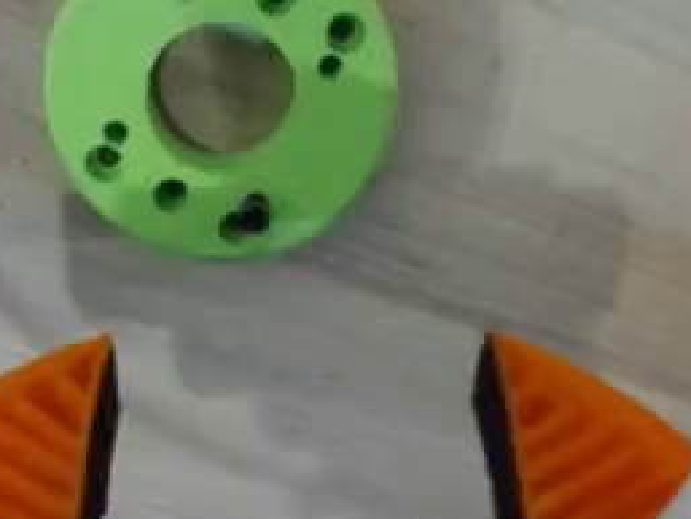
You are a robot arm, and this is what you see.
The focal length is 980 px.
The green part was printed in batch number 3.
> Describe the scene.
A bright green disc with a large central opening and several smaller holes lies on a pale, greyish surface with streaks. Two orange gripper fingers with dark inner edges reach in from the lower corners. Soft shadows fall across the surface.
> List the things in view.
Green disc, two orange gripper fingers, pale surface
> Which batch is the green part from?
Batch number 3
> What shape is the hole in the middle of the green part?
The hole in the middle is round.
> Tell me: point <528, 248> or point <358, 12>, which is nearer the camera?
point <358, 12>
